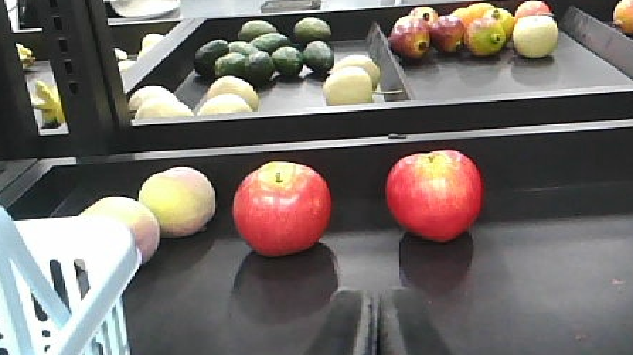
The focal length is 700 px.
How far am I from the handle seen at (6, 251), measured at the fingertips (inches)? approx 9.7 inches
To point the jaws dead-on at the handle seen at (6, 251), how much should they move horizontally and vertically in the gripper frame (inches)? 6.2 inches left; 2.9 inches down
